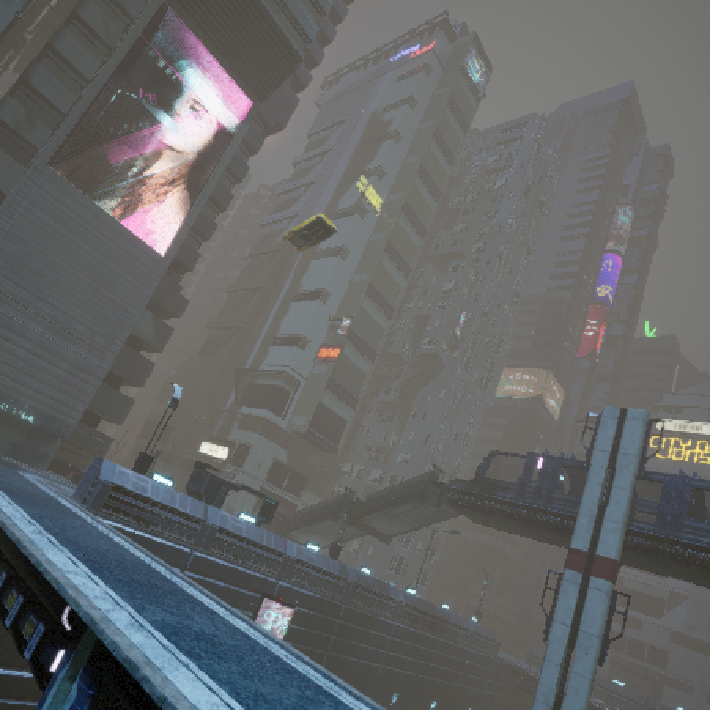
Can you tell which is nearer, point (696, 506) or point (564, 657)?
point (564, 657)

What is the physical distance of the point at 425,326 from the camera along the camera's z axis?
238ft

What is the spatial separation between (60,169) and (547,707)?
53.6m

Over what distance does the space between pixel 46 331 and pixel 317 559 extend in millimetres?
20659

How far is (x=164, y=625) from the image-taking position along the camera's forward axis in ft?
24.5

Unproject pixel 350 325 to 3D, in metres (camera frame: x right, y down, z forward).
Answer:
(-0.68, -3.07, 54.66)

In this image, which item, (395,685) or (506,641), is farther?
(506,641)

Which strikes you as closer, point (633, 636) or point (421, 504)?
point (421, 504)

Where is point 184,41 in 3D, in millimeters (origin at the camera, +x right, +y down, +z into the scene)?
(-17312, -31435, 51367)

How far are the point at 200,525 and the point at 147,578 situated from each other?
1348cm

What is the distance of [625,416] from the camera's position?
28136 mm

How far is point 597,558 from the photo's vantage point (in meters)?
25.0

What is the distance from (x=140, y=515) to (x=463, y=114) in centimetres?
6807

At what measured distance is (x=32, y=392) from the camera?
27001 mm

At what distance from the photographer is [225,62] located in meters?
36.4

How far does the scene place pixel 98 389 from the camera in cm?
3252

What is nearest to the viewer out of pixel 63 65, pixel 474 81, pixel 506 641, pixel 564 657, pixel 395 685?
pixel 564 657

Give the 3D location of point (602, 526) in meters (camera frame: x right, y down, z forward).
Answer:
(12.17, 8.60, 25.70)

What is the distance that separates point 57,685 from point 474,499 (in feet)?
90.8

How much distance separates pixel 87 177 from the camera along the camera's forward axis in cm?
4751

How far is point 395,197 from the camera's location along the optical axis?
62392mm

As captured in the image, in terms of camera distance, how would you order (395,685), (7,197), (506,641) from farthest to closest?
(506,641) > (395,685) > (7,197)

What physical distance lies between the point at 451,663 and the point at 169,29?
207 feet
